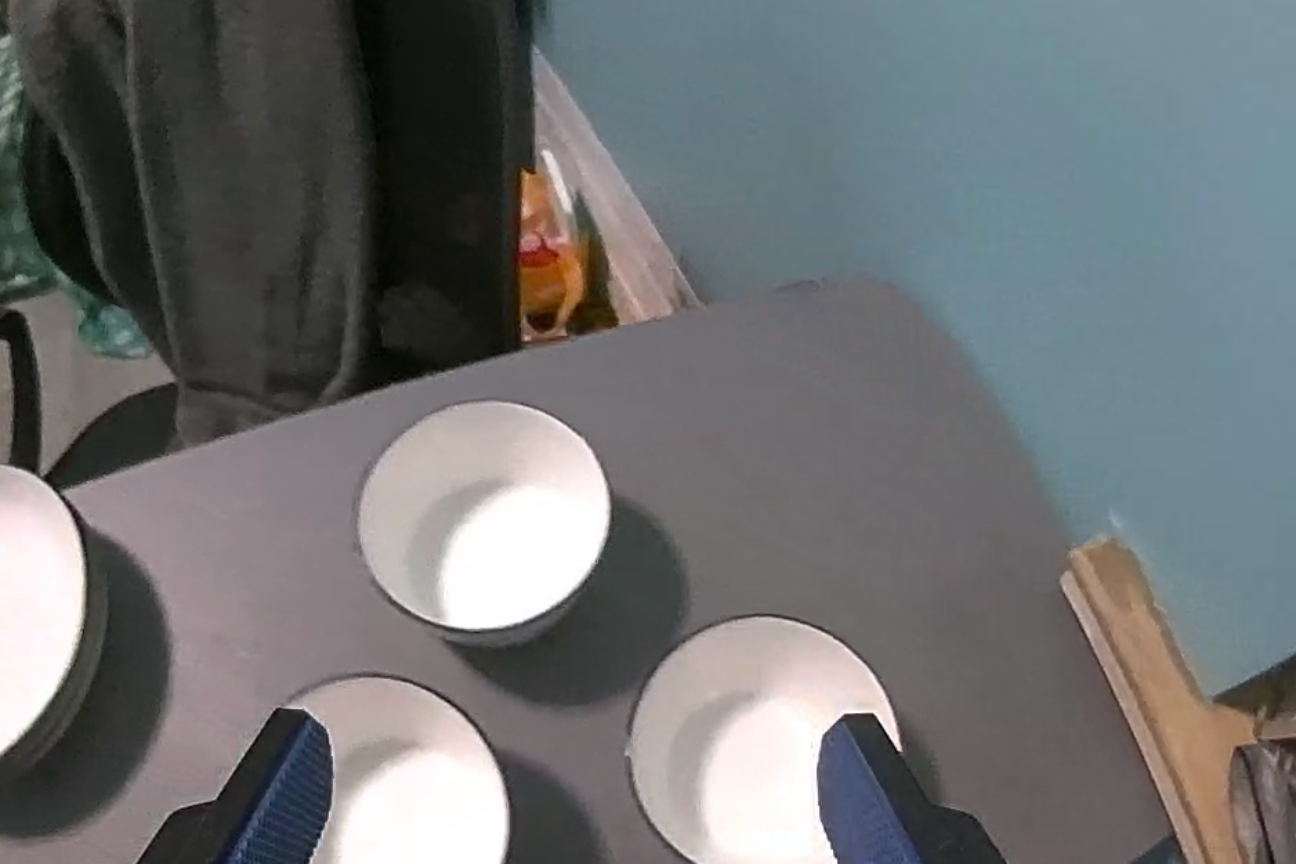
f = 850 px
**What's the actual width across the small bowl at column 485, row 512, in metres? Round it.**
roughly 0.11 m

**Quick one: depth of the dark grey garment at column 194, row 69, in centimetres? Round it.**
roughly 44 cm

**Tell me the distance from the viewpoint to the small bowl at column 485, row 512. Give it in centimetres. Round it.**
roughly 40 cm

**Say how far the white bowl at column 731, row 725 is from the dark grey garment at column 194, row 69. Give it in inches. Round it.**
roughly 19 in

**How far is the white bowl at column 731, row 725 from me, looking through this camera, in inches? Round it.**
roughly 14 in

